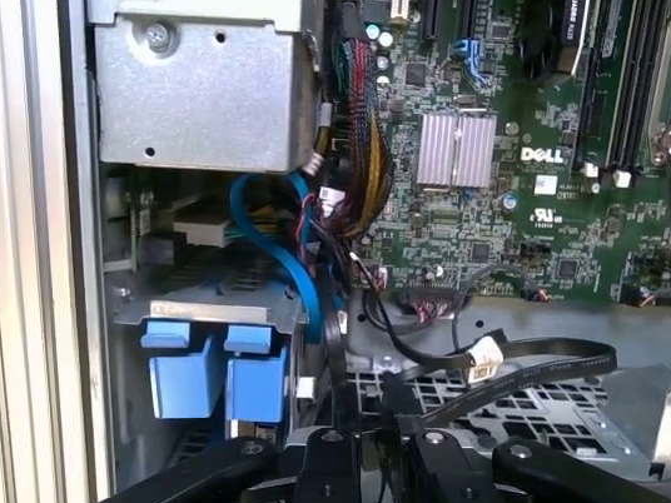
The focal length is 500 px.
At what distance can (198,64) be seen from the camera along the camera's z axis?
0.508 feet

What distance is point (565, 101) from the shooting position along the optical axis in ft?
0.96

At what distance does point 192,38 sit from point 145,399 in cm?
15.9

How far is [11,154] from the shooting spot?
1.058ft

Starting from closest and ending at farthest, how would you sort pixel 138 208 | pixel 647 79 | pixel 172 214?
pixel 138 208
pixel 172 214
pixel 647 79

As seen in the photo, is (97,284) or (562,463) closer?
(562,463)

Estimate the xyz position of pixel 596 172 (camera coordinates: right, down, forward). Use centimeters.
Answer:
(15.1, -4.6, 28.5)

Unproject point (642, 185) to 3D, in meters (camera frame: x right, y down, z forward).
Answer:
(0.191, -0.041, 0.305)

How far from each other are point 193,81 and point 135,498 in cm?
12.0

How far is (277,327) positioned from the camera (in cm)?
18.5

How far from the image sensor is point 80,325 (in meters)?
0.17

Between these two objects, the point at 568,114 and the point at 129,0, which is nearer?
the point at 129,0

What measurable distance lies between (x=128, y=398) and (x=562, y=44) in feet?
0.80

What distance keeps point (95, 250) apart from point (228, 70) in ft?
0.24

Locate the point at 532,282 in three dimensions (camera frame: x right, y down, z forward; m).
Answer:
(0.122, 0.019, 0.306)

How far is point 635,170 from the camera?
290 mm

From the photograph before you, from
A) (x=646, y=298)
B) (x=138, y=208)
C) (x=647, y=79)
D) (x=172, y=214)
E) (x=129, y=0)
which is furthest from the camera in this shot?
(x=646, y=298)

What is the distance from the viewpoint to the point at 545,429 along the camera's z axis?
0.27 metres

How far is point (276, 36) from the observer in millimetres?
153

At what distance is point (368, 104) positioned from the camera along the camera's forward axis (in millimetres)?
223

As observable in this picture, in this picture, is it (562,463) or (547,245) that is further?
(547,245)

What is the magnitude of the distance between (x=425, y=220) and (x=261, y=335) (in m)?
0.16

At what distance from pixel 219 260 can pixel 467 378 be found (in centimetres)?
17.2
